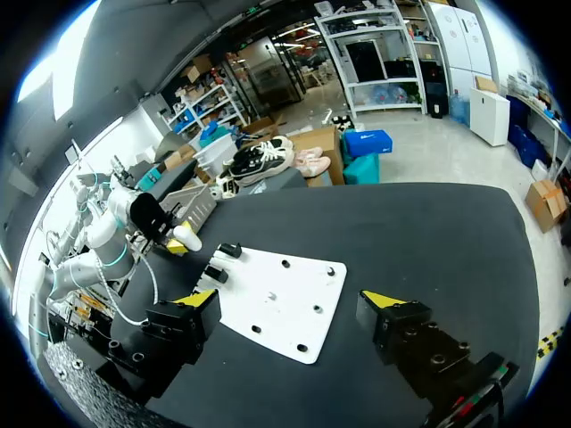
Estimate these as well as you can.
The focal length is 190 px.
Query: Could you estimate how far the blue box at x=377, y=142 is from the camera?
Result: 110.7cm or so.
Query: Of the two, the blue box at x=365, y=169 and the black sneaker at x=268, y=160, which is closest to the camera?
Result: The black sneaker is closer to the camera.
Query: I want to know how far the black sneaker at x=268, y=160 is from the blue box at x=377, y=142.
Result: The distance is about 82.8cm.
